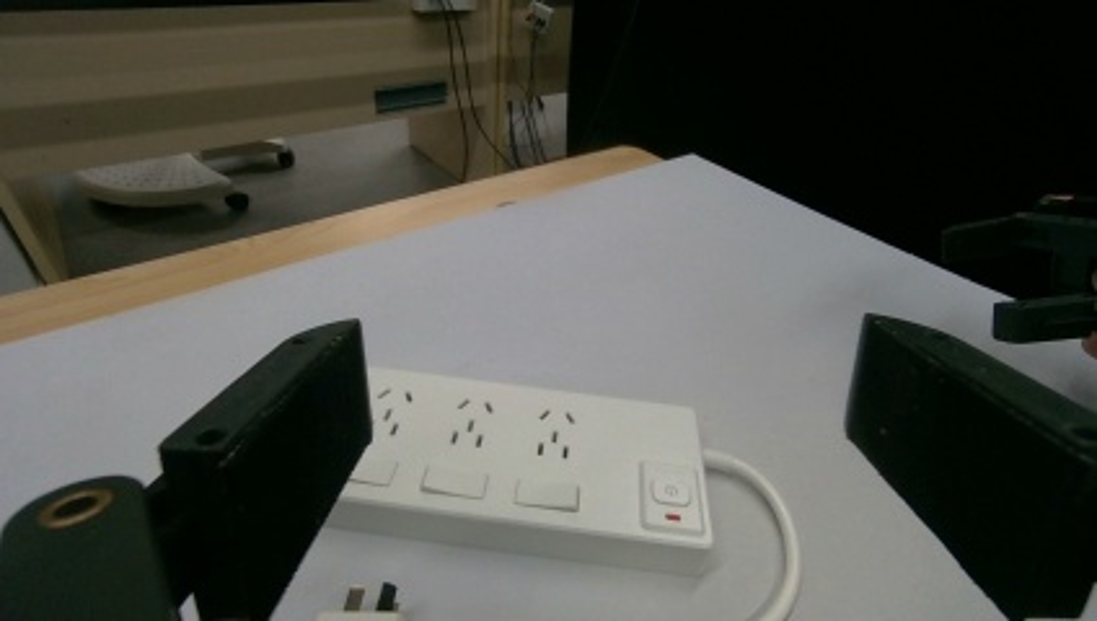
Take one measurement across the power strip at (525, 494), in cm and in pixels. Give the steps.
Actual size ≈ 8.7 cm
Edge pixels: (518, 552), (540, 388)
Size in the image = √((540 - 518)² + (552 - 388)²) = 165 px
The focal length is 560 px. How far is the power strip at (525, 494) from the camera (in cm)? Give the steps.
Distance = focal length · actual size / size in the image = 560 · 8.7 / 165 = 29.5 cm
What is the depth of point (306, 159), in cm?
194.2
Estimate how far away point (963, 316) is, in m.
0.444
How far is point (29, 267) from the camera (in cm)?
119.2
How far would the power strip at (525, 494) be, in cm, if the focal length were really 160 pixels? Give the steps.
Distance = focal length · actual size / size in the image = 160 · 8.7 / 165 = 8.4 cm
